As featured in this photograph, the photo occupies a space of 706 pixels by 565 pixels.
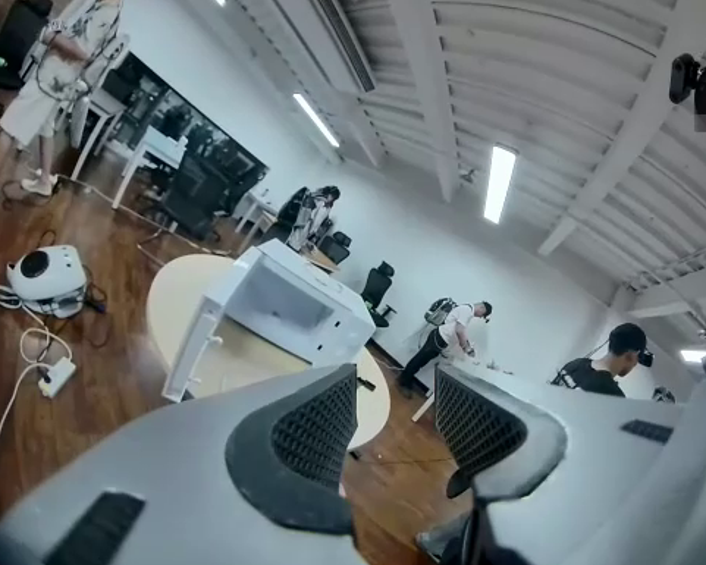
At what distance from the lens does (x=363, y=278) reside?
3761mm

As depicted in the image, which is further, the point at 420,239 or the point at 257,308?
the point at 420,239

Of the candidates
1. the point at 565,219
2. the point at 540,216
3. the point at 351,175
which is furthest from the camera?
the point at 351,175

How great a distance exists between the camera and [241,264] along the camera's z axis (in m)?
0.488

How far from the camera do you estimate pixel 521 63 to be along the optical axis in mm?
847

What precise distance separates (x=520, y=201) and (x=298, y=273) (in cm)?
303.9

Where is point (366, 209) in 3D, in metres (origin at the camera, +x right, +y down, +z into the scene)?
(0.219, -1.354, 3.967)

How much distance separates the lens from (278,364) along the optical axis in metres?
0.682

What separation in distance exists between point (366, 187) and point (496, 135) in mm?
2706

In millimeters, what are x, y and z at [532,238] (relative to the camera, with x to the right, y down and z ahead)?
(2585, -601, 2533)

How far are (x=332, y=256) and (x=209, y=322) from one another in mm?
3245

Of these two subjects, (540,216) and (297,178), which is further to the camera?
(297,178)

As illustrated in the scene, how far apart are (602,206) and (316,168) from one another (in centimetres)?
520.7

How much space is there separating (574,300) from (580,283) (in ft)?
0.835

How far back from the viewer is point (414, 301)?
3291 mm

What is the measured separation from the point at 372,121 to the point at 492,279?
320.8 cm

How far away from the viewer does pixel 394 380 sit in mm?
2811

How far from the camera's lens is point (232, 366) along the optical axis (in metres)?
0.556

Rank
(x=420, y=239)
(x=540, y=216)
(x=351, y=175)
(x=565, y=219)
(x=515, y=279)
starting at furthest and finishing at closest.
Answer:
(x=351, y=175) → (x=420, y=239) → (x=515, y=279) → (x=540, y=216) → (x=565, y=219)

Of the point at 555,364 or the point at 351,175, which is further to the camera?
the point at 351,175

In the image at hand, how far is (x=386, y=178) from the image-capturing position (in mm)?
3865

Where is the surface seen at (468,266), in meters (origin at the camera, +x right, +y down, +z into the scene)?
(1.695, -0.216, 2.968)

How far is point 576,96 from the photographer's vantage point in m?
0.731
